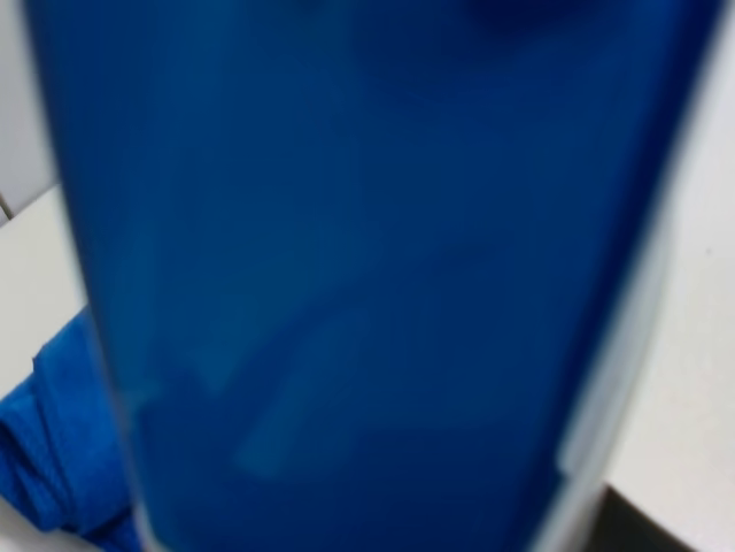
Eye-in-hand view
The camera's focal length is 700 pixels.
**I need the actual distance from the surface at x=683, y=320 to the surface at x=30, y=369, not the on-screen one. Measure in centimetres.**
around 26.6 centimetres

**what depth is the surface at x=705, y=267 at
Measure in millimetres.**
around 300 millimetres

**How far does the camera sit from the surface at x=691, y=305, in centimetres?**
around 28.5 centimetres

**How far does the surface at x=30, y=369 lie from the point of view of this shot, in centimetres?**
around 29.2 centimetres

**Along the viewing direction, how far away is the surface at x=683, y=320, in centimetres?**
around 27.9 centimetres

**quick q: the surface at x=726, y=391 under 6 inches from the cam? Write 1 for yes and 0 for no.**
0

